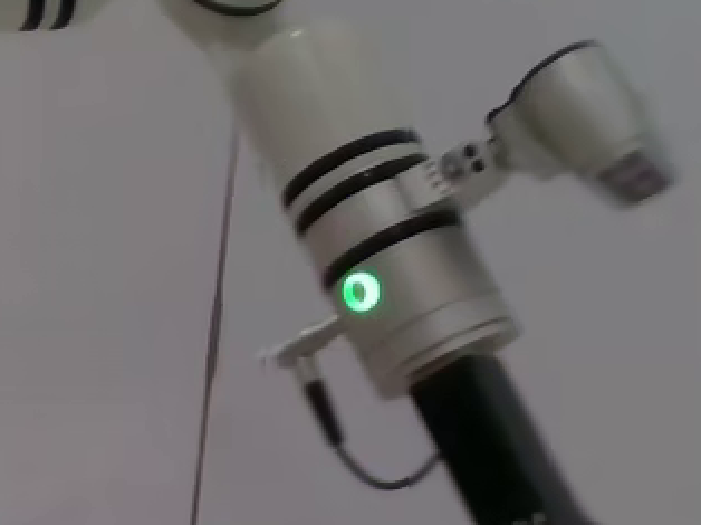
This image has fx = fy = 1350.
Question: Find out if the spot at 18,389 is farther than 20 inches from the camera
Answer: yes

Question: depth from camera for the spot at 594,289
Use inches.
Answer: That's 31.7 inches.

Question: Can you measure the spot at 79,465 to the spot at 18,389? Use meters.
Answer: 0.054 meters

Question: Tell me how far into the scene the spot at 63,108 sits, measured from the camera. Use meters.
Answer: 0.729 meters, roughly.

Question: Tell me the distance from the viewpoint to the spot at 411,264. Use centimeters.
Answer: It's roughly 45.3 centimeters from the lens.

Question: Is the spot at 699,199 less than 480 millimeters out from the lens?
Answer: no

